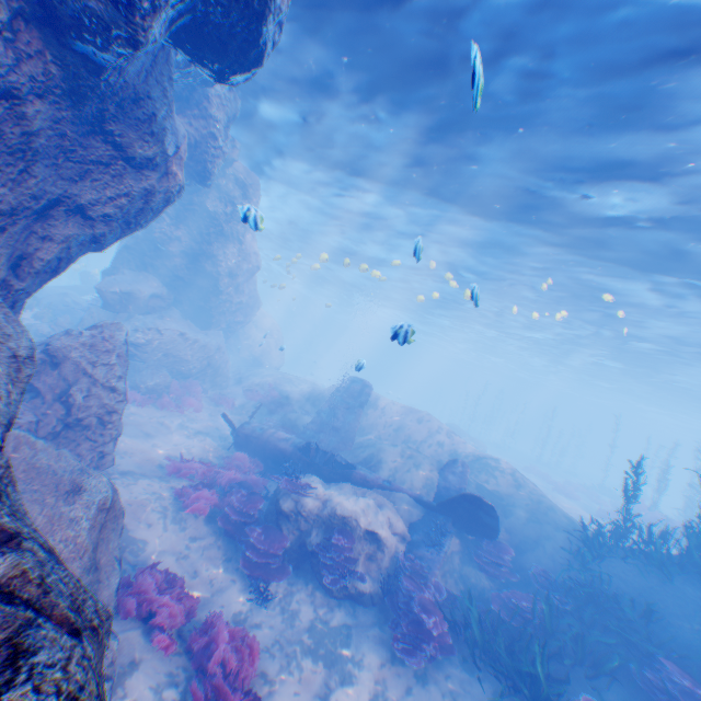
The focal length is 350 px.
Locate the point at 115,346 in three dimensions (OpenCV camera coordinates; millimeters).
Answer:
(-6342, -103, 9461)

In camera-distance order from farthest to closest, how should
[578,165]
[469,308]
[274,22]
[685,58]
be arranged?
[469,308]
[578,165]
[685,58]
[274,22]

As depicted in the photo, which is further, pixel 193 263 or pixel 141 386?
pixel 193 263

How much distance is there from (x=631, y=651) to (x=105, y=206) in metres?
15.8

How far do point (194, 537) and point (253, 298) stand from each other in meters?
19.3

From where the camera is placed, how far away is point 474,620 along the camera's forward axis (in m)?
8.73

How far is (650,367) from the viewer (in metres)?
31.0

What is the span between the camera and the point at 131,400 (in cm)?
1540

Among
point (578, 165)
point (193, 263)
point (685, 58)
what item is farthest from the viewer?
point (193, 263)

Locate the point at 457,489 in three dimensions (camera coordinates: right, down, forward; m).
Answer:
(3.82, 4.95, 12.52)

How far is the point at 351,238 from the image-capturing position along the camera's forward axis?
24484 mm

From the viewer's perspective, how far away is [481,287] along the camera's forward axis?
25328 mm

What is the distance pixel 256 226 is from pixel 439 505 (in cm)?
1014

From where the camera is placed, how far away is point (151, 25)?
4793 millimetres

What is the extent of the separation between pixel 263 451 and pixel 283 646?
726 centimetres

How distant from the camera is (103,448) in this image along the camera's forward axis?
356 inches

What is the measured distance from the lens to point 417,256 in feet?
22.2

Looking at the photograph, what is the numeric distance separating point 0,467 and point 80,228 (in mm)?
5640

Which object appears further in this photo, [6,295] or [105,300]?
[105,300]

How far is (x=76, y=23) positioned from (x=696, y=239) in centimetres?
1763

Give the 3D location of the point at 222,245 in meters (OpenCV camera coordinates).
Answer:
(-7.14, -5.86, 19.62)

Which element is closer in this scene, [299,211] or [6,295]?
[6,295]

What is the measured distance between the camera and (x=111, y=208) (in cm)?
721
